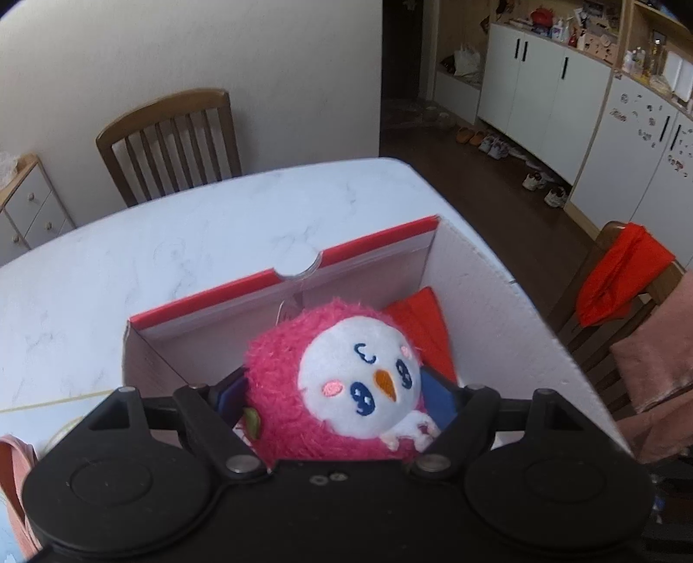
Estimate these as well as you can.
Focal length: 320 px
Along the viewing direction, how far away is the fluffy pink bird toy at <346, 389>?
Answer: 0.114 m
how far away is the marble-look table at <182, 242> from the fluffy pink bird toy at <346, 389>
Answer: 0.320 m
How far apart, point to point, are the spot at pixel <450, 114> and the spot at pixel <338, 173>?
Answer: 2.383 m
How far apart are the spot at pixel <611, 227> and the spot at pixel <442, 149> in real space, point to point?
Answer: 1.847 m
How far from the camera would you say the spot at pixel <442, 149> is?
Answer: 1.960 m
